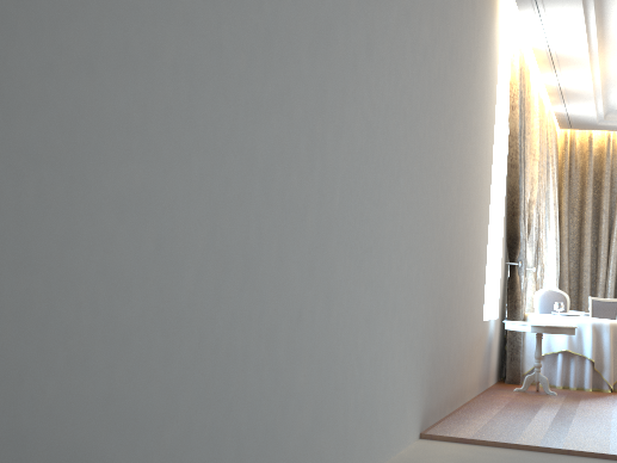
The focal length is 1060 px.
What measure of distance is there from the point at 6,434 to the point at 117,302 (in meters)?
0.59

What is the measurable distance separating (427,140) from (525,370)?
6.01m

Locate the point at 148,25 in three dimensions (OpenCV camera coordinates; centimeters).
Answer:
(-48, -61, 314)

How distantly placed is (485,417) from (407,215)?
2.93 metres

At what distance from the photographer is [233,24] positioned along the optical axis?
12.4ft

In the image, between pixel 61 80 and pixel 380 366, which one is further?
pixel 380 366

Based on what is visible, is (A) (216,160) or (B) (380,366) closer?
(A) (216,160)

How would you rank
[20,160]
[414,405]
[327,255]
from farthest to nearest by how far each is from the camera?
[414,405], [327,255], [20,160]

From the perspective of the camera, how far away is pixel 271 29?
4.19 meters

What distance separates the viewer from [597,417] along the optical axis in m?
9.86

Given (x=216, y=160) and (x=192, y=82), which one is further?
(x=216, y=160)

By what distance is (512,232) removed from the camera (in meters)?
12.9

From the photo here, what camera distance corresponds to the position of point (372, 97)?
589 cm

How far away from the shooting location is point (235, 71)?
3.84 metres

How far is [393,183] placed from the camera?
258 inches

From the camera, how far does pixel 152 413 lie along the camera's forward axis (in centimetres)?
337

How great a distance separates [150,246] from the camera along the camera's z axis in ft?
10.7

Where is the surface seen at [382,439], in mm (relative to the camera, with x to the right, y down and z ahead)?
(464, 1290, 6689)

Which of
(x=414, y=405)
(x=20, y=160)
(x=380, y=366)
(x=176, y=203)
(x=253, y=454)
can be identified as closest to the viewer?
(x=20, y=160)

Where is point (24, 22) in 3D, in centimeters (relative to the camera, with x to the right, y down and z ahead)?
(-67, -50, 251)

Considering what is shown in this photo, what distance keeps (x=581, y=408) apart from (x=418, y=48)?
496cm

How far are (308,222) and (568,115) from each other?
1322 centimetres

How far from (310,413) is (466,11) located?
493cm
